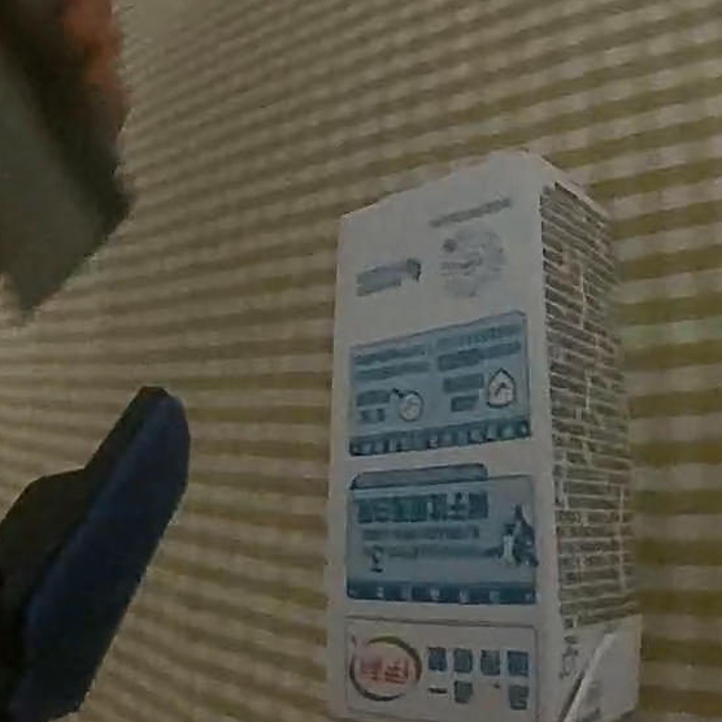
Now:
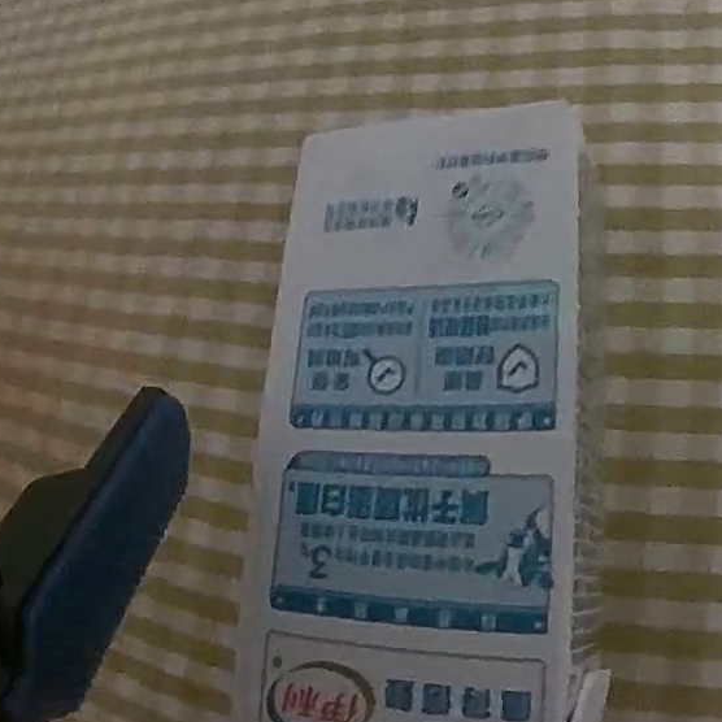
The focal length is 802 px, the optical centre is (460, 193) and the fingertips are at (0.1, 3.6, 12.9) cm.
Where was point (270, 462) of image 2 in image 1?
[339, 484]
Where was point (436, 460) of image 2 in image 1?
[449, 469]
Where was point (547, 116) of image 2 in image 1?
[513, 165]
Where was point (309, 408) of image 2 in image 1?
[361, 439]
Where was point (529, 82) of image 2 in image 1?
[542, 115]
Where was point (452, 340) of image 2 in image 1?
[454, 372]
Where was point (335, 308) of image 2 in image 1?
[371, 356]
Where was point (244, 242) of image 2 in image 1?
[311, 303]
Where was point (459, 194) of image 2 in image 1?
[448, 248]
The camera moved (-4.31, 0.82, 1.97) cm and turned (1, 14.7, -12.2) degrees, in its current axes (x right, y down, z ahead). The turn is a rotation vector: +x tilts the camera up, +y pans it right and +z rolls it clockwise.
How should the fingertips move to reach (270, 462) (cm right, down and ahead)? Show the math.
Match in image 1: (339, 484)
Lens distortion: significant, but it mostly cancels in the depth
Corrected for the turn = (339, 484) rotated by (-1, -14.7, 12.2) degrees = (46, 468)
Disparity in x = 46 - 270 = -224 px
Pixels from centre = 46 - 460 = -414 px
Depth = (focal length * move right - pixels from centre * move ahead) / disparity = (802 * (-4.31) - (-414) * 1.97) / (-224) = (-3456.62 - (-815.58)) / (-224) = -2641.04 / (-224) = 11.8 cm
Right of the camera: about -3.0 cm
Down from the camera: about 4.2 cm
From the fingertips = (right, down, depth) - fingertips = (-3.0, 4.2, 11.8) - (0.1, 3.6, 12.9) = (-3.1, 0.6, -1.1) cm
Between the fingers? maybe
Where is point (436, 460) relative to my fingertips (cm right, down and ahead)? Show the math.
Match in image 1: (449, 469)
Lens distortion: small
Corrected for the turn = (449, 469) rotated by (-1, -14.7, 12.2) degrees = (174, 467)
Disparity in x = 174 - 436 = -262 px
Pixels from centre = 174 - 460 = -286 px
Depth = (focal length * move right - pixels from centre * move ahead) / disparity = (802 * (-4.31) - (-286) * 1.97) / (-262) = (-3456.62 - (-563.42)) / (-262) = -2893.2 / (-262) = 11.0 cm
Right of the camera = (x - centre x) * depth / focal length = (436 - 460) * 11.0 / 802 = -0.3 cm
Down from the camera = (y - centre y) * depth / focal length = (460 - 193) * 11.0 / 802 = 3.7 cm
From the fingertips = (right, down, depth) - fingertips = (-0.3, 3.7, 11.0) - (0.1, 3.6, 12.9) = (-0.4, 0.1, -1.9) cm
Between the fingers? yes
